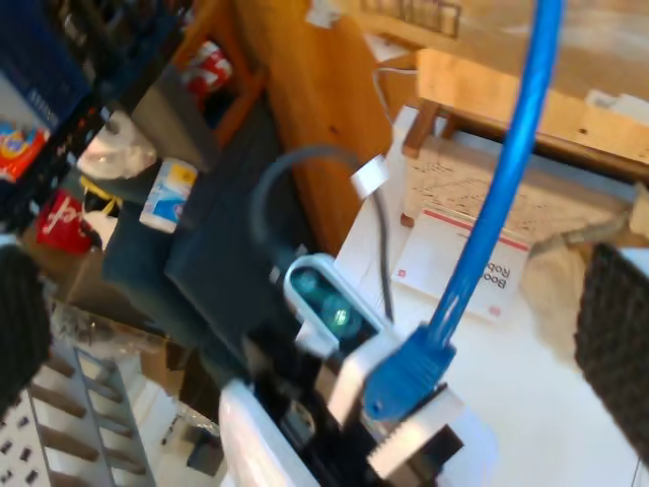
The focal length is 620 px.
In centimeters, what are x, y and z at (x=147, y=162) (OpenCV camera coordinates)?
(-64.4, -27.4, 216.8)

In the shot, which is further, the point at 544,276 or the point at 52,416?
the point at 52,416

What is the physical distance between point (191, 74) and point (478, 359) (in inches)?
49.91

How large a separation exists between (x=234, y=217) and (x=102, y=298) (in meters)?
1.67

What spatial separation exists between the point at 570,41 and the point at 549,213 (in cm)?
109.7

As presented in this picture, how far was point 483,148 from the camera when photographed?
4.972ft

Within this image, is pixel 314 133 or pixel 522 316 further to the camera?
pixel 314 133

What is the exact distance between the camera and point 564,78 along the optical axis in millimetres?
468

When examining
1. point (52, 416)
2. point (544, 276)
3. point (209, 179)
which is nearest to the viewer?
point (544, 276)

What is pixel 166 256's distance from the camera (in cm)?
221.8

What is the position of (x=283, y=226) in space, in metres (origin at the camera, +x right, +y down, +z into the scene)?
(-0.232, -0.069, 2.956)

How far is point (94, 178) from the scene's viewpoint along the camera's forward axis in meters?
2.24

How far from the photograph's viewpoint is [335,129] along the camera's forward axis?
243.0 centimetres

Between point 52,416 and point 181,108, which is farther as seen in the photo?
point 52,416

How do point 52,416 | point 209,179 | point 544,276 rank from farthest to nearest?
point 52,416 > point 209,179 > point 544,276

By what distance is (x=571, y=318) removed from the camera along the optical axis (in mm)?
1566

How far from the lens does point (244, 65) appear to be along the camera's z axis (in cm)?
227.5

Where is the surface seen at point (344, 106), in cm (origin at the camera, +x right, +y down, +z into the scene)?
(4.5, -49.4, 225.9)

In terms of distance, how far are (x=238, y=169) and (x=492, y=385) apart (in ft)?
4.18

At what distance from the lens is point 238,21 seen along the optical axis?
2127mm

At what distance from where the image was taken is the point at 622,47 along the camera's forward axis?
41.5 centimetres

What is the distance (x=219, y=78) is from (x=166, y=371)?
105.44 inches

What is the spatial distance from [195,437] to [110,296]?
1.38 meters
